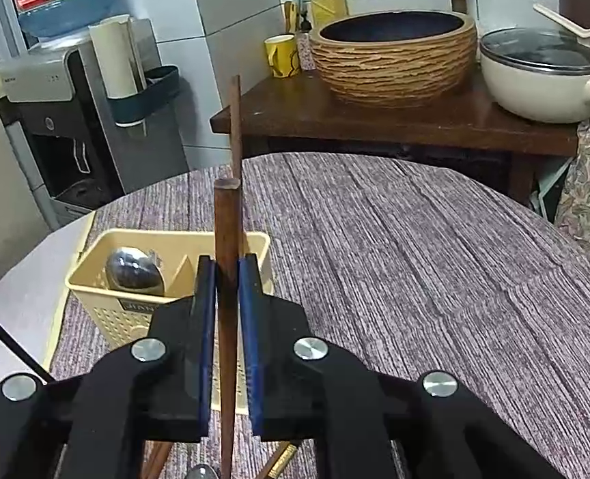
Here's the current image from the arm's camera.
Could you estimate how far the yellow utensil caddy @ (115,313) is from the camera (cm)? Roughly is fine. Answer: The yellow utensil caddy @ (115,313) sits about 28 centimeters away.
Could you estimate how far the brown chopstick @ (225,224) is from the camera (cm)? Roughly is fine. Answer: The brown chopstick @ (225,224) sits about 12 centimeters away.
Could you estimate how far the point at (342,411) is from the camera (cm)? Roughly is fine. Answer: The point at (342,411) sits about 7 centimeters away.
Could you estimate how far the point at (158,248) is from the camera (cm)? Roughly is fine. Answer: The point at (158,248) sits about 32 centimeters away.
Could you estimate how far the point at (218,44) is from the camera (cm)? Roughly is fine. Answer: The point at (218,44) sits about 91 centimeters away.
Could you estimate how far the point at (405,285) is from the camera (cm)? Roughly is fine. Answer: The point at (405,285) sits about 44 centimeters away.
